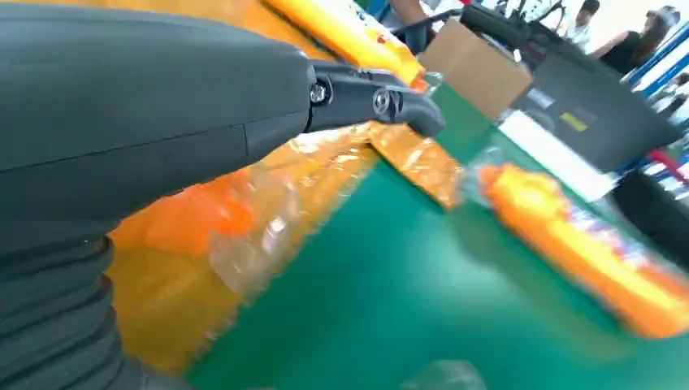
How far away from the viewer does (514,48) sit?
2.153 ft

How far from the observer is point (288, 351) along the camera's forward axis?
0.179 metres

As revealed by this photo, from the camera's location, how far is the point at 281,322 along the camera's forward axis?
0.188m

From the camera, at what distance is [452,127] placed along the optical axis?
1.843 ft

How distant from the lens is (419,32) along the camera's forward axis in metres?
0.723

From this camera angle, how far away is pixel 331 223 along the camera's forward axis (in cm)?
26.4

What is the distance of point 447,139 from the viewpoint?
51.6 centimetres

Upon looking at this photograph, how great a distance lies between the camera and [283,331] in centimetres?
18.5
